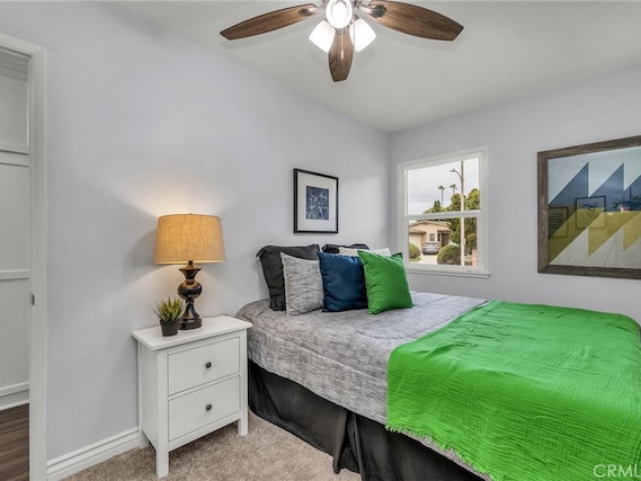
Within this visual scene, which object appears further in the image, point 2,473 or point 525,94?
point 525,94

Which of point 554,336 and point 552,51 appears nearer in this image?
point 554,336

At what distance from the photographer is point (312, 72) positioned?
2539 mm

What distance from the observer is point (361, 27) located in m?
1.63

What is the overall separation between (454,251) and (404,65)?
6.37 feet

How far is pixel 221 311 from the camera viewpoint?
2303mm

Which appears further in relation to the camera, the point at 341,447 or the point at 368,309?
the point at 368,309

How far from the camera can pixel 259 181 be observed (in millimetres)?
2558

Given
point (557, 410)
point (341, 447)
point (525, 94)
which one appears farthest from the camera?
point (525, 94)

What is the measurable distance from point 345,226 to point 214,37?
1.95m

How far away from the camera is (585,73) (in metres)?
2.47

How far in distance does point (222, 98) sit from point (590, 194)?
9.79 ft

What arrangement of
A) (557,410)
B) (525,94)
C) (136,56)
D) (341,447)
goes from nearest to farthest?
(557,410)
(341,447)
(136,56)
(525,94)

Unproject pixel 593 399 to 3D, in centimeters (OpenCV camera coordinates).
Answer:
(87, 51, 98)

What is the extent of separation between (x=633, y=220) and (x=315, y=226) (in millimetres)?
2522

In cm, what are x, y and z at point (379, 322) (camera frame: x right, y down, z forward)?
(35, 49, 190)

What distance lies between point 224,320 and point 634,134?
10.8ft

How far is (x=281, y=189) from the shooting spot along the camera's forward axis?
8.91ft

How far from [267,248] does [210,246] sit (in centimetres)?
67

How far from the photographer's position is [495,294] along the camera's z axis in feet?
10.1

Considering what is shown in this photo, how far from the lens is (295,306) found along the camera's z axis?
2150 mm

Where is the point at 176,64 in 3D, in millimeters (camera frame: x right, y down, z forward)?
(-921, -1127, 2107)

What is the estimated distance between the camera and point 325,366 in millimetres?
1717
